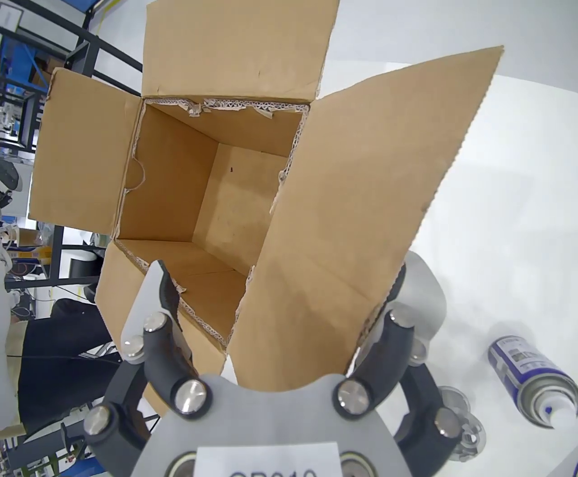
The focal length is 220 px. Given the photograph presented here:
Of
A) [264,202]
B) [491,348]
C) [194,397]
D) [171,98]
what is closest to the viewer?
[194,397]

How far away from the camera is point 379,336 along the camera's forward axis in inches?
2.75

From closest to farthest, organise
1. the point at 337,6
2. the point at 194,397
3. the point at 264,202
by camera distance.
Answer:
the point at 194,397 → the point at 337,6 → the point at 264,202

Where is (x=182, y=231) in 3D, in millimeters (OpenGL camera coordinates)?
(-223, 8, -480)

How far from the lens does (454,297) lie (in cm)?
23.9

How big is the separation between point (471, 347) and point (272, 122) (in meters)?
0.327

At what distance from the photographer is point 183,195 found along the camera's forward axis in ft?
1.491

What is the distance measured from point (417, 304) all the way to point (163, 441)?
0.083 m

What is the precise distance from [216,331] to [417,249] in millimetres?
250

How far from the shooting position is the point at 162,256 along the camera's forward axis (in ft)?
1.185

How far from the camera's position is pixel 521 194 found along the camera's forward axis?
0.210 m

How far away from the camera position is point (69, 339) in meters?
0.799

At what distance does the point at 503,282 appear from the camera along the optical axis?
0.707ft

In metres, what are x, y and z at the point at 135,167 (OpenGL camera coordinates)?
(-0.257, 0.120, -0.370)

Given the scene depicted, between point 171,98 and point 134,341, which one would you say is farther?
point 171,98

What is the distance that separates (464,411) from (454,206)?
0.228 m

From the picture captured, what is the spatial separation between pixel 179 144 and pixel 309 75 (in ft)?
1.084

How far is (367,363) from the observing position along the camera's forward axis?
65mm

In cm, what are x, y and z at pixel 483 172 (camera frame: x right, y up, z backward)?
(22.2, 7.1, -22.8)

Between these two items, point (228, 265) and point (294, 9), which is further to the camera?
point (228, 265)

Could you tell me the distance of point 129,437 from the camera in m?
0.056

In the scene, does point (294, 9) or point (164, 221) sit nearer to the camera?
point (294, 9)

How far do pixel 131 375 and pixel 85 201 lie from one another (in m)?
0.397
